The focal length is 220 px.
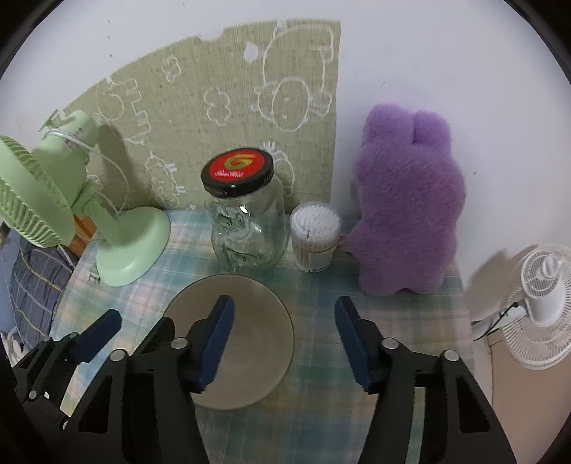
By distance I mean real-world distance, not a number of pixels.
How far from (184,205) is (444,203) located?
403 millimetres

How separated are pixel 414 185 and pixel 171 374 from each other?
226 mm

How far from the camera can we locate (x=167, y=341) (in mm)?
117

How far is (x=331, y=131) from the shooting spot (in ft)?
0.781

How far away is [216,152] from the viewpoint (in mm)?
283

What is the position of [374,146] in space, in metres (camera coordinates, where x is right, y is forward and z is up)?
(0.093, 0.198, 0.101)

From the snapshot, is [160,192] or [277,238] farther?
[160,192]

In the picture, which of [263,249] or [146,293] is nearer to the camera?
[263,249]

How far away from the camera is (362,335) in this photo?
0.083 m

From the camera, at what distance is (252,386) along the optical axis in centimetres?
14.9

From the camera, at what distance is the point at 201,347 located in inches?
2.95

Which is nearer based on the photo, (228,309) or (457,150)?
(228,309)

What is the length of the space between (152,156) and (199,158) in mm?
90

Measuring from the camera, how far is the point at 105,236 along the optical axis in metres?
0.283

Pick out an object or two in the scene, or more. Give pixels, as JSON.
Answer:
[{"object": "single grey plate", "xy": [257, 343]}]

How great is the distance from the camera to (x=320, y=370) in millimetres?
205

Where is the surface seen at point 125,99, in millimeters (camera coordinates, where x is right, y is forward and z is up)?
(-234, 205, 214)

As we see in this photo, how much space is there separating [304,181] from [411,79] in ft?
0.673
